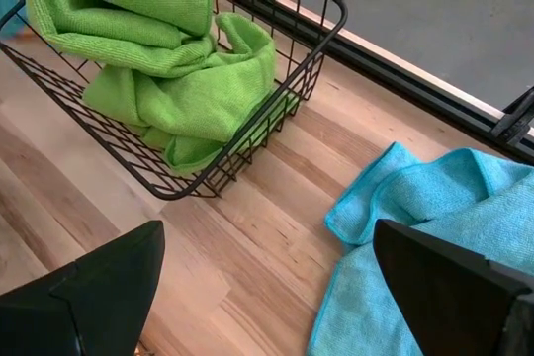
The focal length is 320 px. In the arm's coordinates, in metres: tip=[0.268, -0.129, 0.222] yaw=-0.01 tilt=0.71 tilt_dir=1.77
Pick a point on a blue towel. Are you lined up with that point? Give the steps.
Blue towel: pixel (469, 197)
Going straight down, the gripper lands at: (295, 270)
Error right in the image ~ 0.160 m
Error up in the image ~ 0.061 m
Image right, in the arm's axes = (cos(yaw), sin(yaw)) = (cos(-0.01), sin(-0.01)) = (1.000, -0.010)
Image up, in the arm's axes = (-sin(yaw), cos(yaw)) = (0.010, 1.000)
Move = error right * image right + error up * image up = 0.160 * (1.000, -0.010) + 0.061 * (0.010, 1.000) = (0.161, 0.059) m
Goal = tip + move = (0.268, -0.129) + (0.161, 0.059) = (0.429, -0.070) m
Distance to move = sqrt(0.161**2 + 0.059**2) = 0.171 m
Lined up (within 0.02 m)? 0.171 >= 0.02, so no
